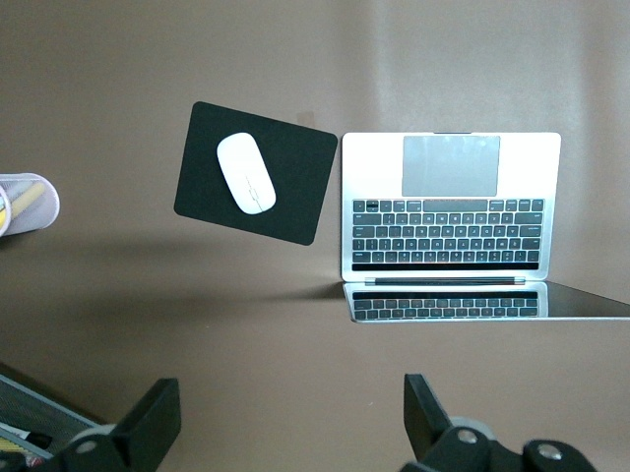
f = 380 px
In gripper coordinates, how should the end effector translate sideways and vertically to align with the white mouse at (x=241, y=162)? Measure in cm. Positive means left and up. +9.3, +13.5
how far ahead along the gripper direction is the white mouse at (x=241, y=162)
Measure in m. 0.361
